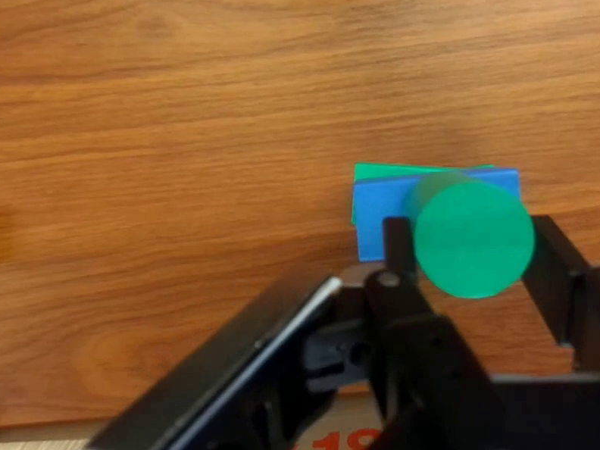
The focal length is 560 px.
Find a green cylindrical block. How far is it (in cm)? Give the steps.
Location: (470, 217)
Edges: (414, 245), (530, 219)
Span in pixels = √((530 - 414)² + (245 - 219)²) = 119 px
Actual span ≈ 3.2 cm
Depth = focal length × actual span / span in pixels = 560 × 3.2 / 119 = 15.1 cm
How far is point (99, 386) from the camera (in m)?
0.32
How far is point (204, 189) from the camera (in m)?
0.31
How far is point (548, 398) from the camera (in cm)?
9.3
